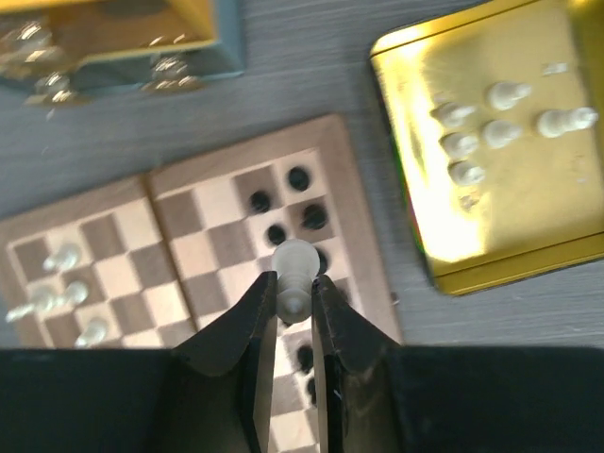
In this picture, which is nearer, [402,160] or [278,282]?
[278,282]

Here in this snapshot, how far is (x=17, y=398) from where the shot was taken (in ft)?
0.101

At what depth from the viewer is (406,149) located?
0.299 m

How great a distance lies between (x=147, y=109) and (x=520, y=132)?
27.5cm

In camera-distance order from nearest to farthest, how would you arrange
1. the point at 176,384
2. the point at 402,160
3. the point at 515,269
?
the point at 176,384
the point at 402,160
the point at 515,269

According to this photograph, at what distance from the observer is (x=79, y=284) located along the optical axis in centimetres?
30.5

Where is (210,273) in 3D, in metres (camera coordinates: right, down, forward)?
(-0.067, 0.034, 0.300)

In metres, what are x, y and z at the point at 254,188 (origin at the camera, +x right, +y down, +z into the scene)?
(-0.034, -0.027, 0.289)

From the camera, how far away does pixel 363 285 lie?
0.963ft

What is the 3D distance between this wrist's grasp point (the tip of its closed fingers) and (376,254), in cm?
15.1

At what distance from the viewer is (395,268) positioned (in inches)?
12.35

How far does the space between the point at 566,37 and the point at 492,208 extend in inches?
4.92

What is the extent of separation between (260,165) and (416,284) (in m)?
0.150

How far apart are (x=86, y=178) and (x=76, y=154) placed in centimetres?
2.0

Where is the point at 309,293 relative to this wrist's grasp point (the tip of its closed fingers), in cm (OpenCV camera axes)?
(0.6, 0.4, -0.7)

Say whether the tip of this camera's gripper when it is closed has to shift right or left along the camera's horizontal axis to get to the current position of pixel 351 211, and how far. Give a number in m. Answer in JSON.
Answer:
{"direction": "right", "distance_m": 0.038}

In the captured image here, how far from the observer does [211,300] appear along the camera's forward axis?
0.994ft

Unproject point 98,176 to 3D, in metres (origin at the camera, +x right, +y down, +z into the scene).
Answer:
(-0.162, -0.040, 0.323)

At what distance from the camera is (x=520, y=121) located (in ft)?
0.949

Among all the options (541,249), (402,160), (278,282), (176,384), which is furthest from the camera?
(541,249)

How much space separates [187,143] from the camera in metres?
0.314

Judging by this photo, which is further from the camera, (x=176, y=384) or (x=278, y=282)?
(x=278, y=282)

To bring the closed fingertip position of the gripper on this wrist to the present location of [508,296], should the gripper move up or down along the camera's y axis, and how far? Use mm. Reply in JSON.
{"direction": "down", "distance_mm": 34}

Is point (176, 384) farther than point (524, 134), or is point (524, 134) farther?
point (524, 134)

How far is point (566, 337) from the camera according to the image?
0.313m

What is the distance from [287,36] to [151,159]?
13.9cm

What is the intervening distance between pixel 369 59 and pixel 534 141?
131 millimetres
